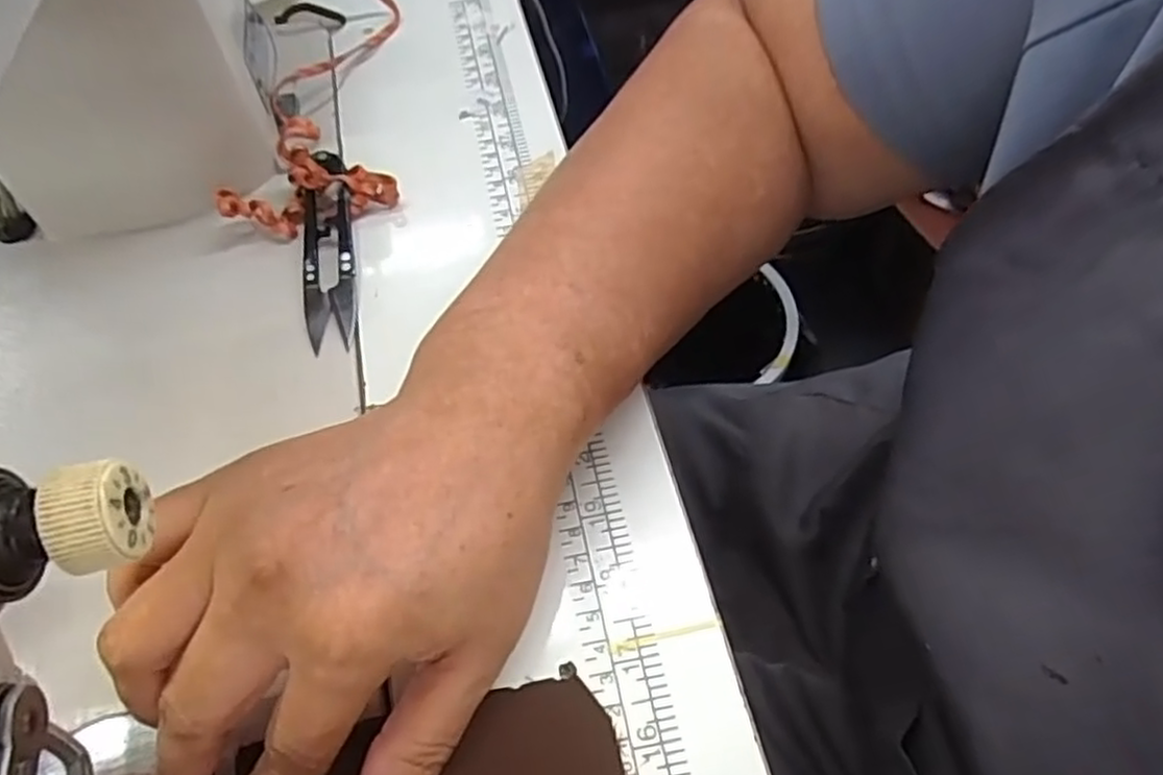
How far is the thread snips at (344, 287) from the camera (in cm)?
32.9
